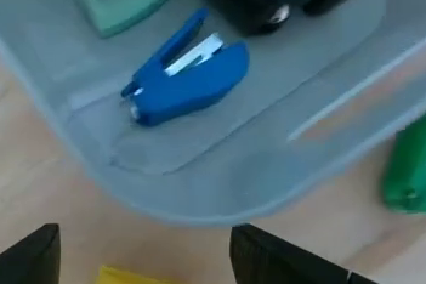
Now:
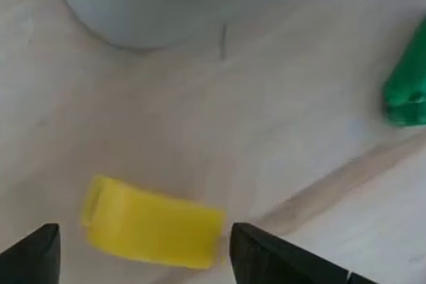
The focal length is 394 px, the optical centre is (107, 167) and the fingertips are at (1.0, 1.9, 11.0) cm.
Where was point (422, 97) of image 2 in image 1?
[414, 193]
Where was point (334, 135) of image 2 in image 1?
[342, 227]
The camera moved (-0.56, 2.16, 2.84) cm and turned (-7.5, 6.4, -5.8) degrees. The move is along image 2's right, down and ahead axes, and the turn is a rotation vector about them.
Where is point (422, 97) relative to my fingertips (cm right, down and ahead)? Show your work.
Match in image 1: (414, 193)
Lens distortion: small
With the camera's turn undone = (414, 193) rotated by (7.5, -6.4, 5.8) degrees = (346, 168)
Shift in x = 346 - 422 = -76 px
Pixels from centre = 346 - 107 = 239 px
Depth = (focal length * move right - pixels from centre * move ahead) / shift = (394 * (-0.56) - 239 * 2.84) / (-76) = (-220.64 - 678.76) / (-76) = -899.4 / (-76) = 11.8 cm
Right of the camera ~ 9.6 cm
Down from the camera ~ -2.1 cm
Offset = (right, down, depth) - fingertips = (9.6, -2.1, 11.8) - (1.0, 1.9, 11.0) = (8.6, -4.0, 0.8) cm
Between the fingers? no
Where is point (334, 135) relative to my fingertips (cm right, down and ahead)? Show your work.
Match in image 1: (342, 227)
Lens distortion: small
With the camera's turn undone = (342, 227) rotated by (7.5, -6.4, 5.8) degrees = (279, 193)
Shift in y = 193 - 135 = 58 px
Pixels from centre = 193 - 167 = 26 px
Depth = (focal length * move down - pixels from centre * move ahead) / shift = (394 * 2.16 - 26 * 2.84) / 58 = (851.04 - 73.84) / 58 = 777.2 / 58 = 13.4 cm
Right of the camera = (x - centre x) * depth / focal length = (334 - 107) * 13.4 / 394 = 7.7 cm
Down from the camera = (y - centre y) * depth / focal length = (135 - 167) * 13.4 / 394 = -1.1 cm
Offset = (right, down, depth) - fingertips = (7.7, -1.1, 13.4) - (1.0, 1.9, 11.0) = (6.7, -3.0, 2.4) cm
Between the fingers? no
